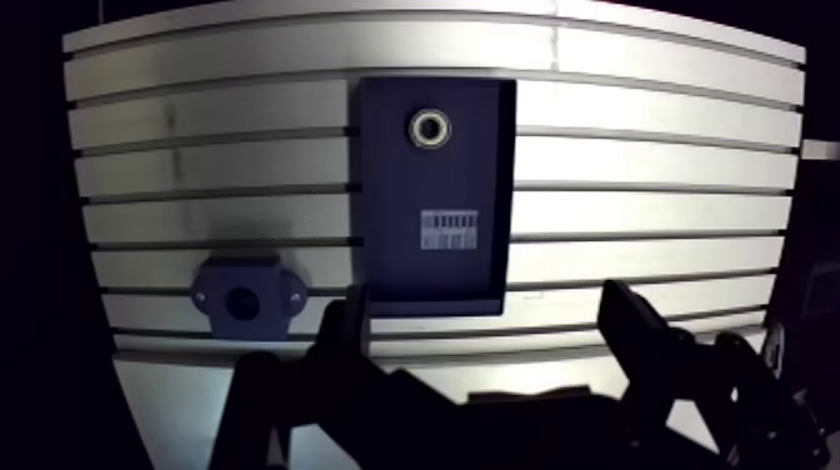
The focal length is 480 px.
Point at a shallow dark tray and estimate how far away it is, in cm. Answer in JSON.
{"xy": [431, 269], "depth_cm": 44.0}
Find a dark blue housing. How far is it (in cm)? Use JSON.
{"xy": [246, 300], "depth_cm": 44.4}
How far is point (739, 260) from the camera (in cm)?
45.4
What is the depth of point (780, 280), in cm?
47.8
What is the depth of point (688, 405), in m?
0.505
